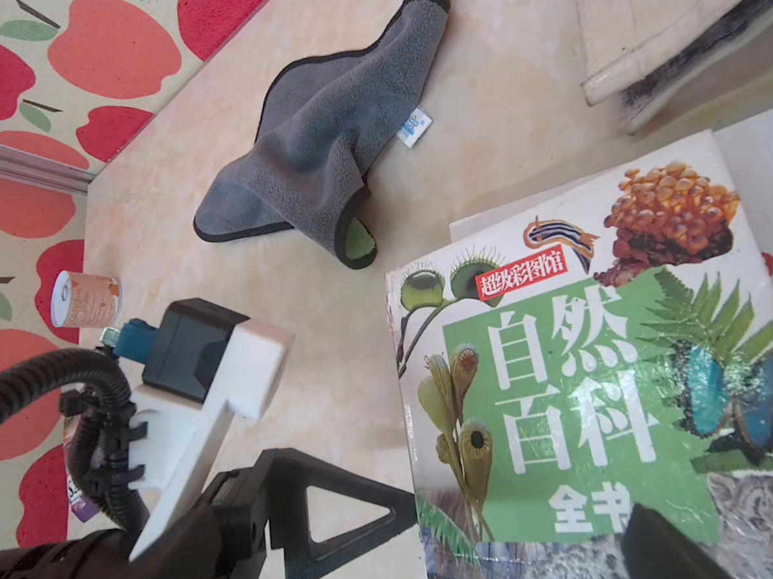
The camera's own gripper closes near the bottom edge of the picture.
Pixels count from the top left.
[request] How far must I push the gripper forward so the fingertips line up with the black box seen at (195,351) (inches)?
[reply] 2.4 inches
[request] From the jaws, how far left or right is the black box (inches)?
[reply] Left by 3.0 inches
